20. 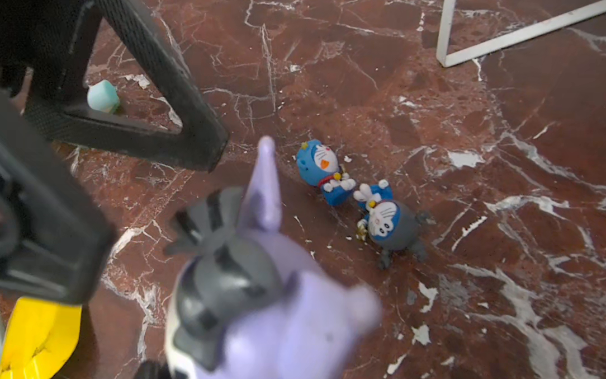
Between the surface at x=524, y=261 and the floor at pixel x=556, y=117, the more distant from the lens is the floor at pixel x=556, y=117.
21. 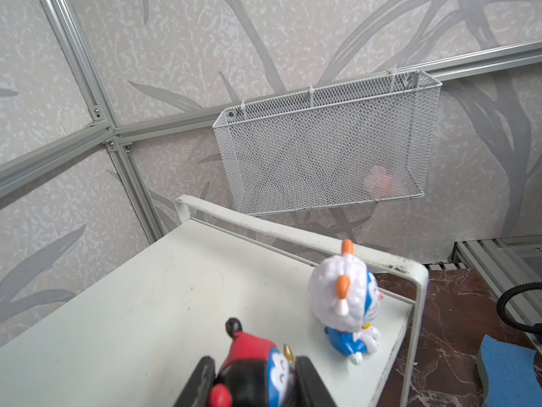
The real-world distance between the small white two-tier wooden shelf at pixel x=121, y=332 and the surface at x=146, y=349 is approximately 1 in.
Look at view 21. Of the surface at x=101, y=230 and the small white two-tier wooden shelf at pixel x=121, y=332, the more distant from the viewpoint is the surface at x=101, y=230.
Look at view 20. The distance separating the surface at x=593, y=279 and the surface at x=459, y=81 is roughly 6 in.
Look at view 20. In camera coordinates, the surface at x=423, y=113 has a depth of 13 in.
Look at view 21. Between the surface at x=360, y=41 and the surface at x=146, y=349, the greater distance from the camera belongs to the surface at x=360, y=41.
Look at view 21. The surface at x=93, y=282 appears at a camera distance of 20 in.
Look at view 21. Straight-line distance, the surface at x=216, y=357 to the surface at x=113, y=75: 23 in.
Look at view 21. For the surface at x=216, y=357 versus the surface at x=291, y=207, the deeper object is the surface at x=291, y=207.
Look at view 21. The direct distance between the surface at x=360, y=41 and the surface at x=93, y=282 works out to 25 in.
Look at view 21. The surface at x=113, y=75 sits 21 in from the camera.
